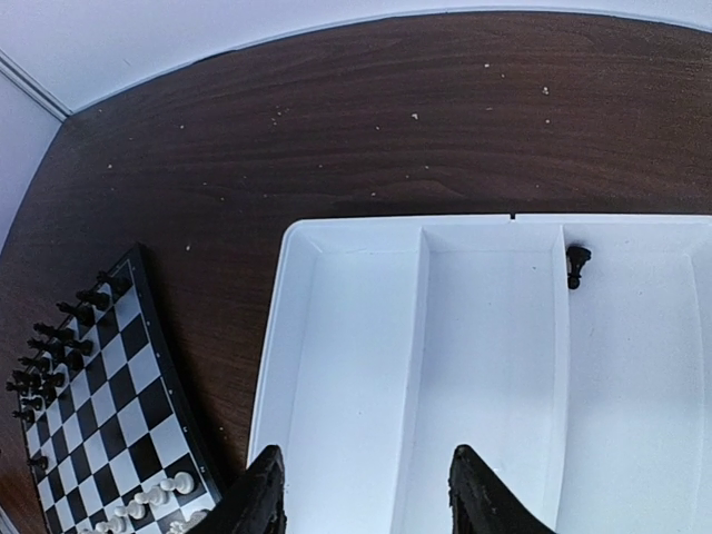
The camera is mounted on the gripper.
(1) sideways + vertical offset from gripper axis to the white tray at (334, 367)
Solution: Left by 1.9 cm, down by 6.4 cm.
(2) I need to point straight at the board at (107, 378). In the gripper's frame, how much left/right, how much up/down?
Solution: Left by 22.4 cm, down by 11.3 cm.
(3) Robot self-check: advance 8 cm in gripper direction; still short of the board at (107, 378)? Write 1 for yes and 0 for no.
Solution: 1
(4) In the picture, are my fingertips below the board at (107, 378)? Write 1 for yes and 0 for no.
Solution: 1.
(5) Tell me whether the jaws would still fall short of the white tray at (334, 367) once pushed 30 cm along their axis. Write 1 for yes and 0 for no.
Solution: 0
